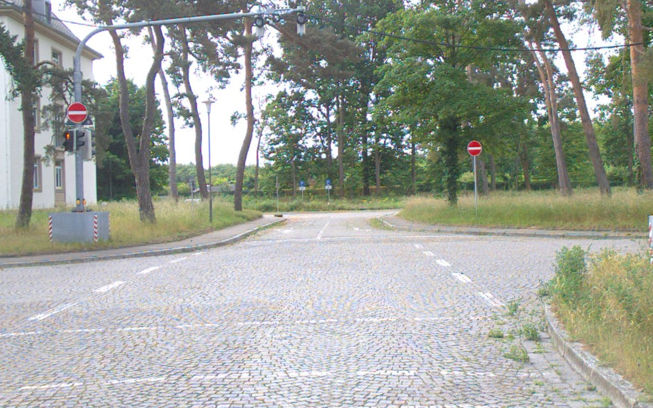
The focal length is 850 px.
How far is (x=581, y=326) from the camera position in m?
8.10

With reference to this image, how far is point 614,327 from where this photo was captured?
7641 mm

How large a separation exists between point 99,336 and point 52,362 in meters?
1.33

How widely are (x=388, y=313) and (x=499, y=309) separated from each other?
4.78ft

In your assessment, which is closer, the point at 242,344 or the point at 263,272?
the point at 242,344

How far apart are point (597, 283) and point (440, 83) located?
89.9 ft

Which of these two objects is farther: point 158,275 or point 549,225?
point 549,225

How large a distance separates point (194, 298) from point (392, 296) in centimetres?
305

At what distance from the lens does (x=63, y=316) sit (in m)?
11.7

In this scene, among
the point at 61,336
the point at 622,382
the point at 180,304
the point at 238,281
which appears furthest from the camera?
the point at 238,281

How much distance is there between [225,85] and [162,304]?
1903 inches

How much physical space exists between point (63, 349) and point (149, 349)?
106cm

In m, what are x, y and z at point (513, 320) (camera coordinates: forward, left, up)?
(10.05, -2.22, -1.32)

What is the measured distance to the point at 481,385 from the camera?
6.88 meters

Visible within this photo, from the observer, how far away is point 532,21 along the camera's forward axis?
134 ft

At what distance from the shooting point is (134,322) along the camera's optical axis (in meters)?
10.9

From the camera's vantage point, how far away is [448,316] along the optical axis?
10231 mm

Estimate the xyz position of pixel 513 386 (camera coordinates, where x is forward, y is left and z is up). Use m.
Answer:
(6.80, -1.50, -1.40)

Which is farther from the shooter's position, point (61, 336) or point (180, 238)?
point (180, 238)

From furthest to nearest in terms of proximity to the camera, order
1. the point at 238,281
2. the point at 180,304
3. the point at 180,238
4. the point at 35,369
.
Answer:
the point at 180,238
the point at 238,281
the point at 180,304
the point at 35,369

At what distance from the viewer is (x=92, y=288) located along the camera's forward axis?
1507cm

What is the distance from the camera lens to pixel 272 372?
7367 mm

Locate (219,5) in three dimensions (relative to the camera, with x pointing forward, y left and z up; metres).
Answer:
(31.60, 3.92, 6.99)
